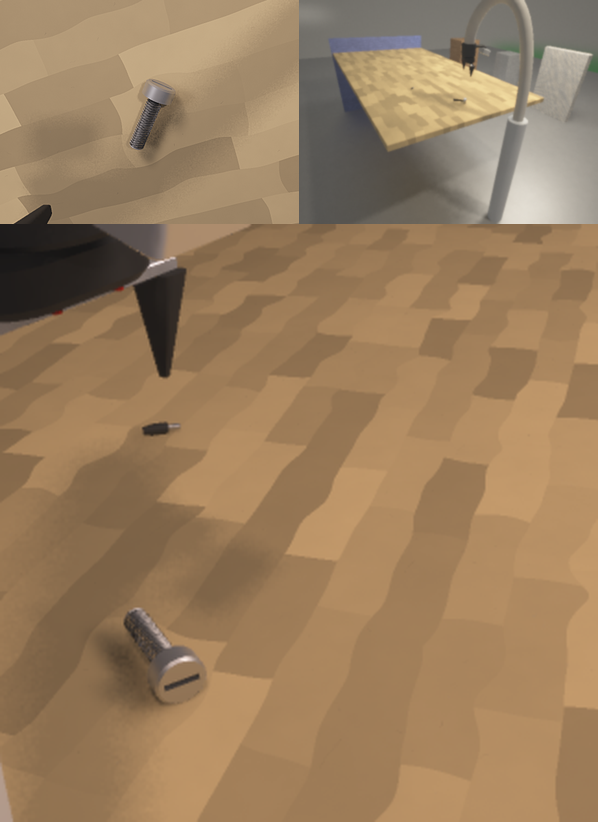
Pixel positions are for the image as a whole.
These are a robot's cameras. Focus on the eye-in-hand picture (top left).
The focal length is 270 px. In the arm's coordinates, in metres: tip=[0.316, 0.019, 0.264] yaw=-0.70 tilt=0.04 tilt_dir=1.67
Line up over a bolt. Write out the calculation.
Bolt: at (151, 110)
Where the gripper would land: (185, 101)
Gap right in the picture ≈ -0.032 m
Gap up in the picture ≈ -0.005 m
Picture right, in the arm's axes = (cos(yaw), sin(yaw)) = (cos(-0.70), sin(-0.70)) = (0.765, -0.644)
Picture up, in the arm's axes = (-sin(yaw), cos(yaw)) = (0.644, 0.765)
Move = gap right × picture right + gap up × picture up = -0.032 × (0.765, -0.644) + (-0.005) × (0.644, 0.765) = (-0.028, 0.017) m
New position = tip + move = (0.316, 0.019) + (-0.028, 0.017) = (0.288, 0.036) m
Distance to move = √((-0.028)² + 0.017²) = 0.033 m
Lined up before moving (within 0.02 m)? 0.033 ≥ 0.02, so no
